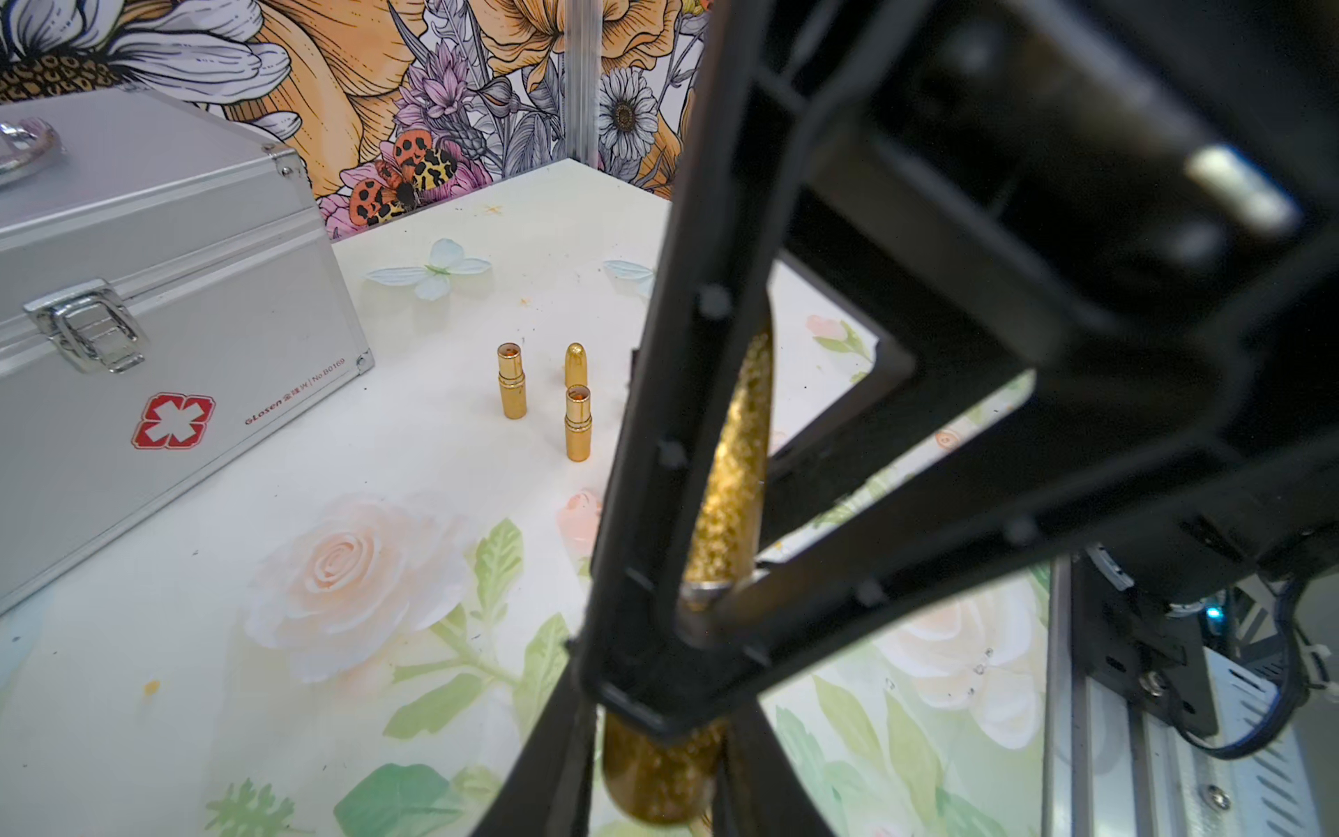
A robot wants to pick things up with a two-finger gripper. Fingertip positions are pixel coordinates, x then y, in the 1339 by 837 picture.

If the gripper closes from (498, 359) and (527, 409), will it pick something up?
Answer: Yes

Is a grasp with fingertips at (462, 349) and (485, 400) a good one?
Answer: No

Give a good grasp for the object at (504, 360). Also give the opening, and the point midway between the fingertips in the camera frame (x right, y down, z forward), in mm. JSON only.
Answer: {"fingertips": [[487, 386], [538, 379]], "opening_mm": 39, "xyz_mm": [-110, -15, 364]}

